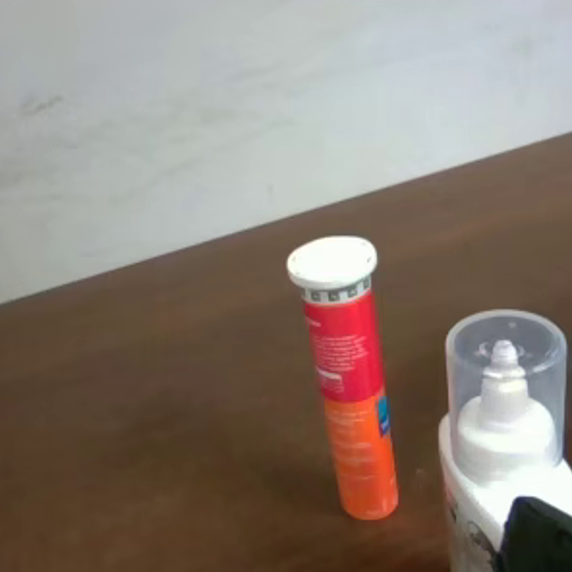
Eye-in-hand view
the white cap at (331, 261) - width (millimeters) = 34
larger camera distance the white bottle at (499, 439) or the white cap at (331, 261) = white cap
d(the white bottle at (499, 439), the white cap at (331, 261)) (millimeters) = 91
